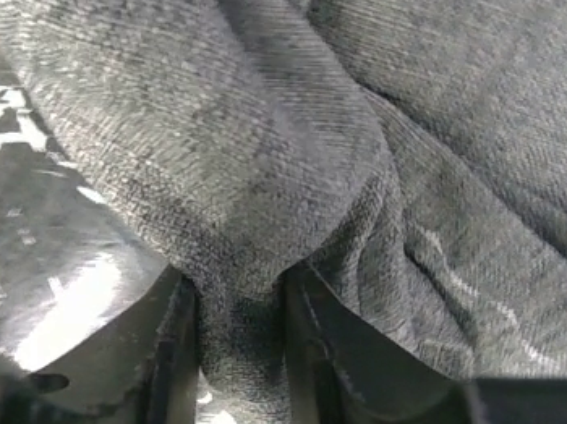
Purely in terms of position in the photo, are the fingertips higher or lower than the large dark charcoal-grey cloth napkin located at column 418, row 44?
The fingertips are lower in the photo.

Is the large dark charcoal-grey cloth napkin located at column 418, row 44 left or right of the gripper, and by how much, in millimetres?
About 35 millimetres to the right, I think.

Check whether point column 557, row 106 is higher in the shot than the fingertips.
Yes.

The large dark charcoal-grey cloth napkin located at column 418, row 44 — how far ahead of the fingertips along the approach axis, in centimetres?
2.1 centimetres in the pointing direction.

